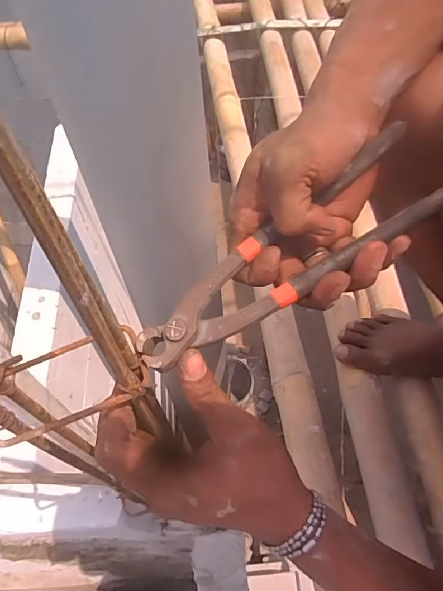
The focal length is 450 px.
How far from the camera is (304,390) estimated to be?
639mm

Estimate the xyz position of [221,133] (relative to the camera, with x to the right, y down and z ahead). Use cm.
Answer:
(-0.1, -33.6, 93.4)

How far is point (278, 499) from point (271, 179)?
190mm

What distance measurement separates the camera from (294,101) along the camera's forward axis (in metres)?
0.96

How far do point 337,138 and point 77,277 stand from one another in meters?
0.17

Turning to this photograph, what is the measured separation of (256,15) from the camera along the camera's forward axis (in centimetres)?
121.6

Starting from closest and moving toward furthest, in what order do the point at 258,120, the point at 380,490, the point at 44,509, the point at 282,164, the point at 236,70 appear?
the point at 282,164
the point at 380,490
the point at 44,509
the point at 258,120
the point at 236,70

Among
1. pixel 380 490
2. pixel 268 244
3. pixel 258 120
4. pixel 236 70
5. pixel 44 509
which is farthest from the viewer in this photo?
pixel 236 70

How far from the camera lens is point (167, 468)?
0.26 metres

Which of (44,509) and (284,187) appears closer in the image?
(284,187)

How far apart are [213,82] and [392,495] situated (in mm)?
906

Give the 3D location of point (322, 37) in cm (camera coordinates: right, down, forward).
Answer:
(24.3, -62.2, 110.1)

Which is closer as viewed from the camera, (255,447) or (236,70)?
(255,447)

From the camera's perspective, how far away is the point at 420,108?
31.0cm

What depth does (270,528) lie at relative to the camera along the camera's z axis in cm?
27.2

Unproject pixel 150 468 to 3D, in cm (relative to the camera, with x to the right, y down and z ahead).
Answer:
(-4.2, 10.2, 25.9)

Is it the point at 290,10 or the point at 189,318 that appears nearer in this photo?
the point at 189,318

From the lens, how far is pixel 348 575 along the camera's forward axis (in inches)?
10.82

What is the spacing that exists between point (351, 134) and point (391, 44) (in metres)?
0.08

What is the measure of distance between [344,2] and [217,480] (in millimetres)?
1322

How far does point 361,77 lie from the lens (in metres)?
0.29

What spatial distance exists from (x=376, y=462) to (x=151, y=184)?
1.618 ft

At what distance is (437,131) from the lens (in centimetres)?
31.3
